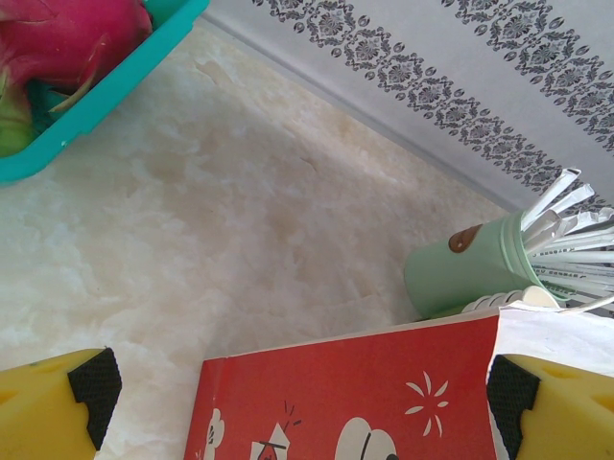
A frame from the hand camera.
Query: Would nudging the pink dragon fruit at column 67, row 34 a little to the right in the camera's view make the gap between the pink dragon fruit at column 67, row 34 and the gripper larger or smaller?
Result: Smaller.
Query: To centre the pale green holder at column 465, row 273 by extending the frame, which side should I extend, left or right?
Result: Right.
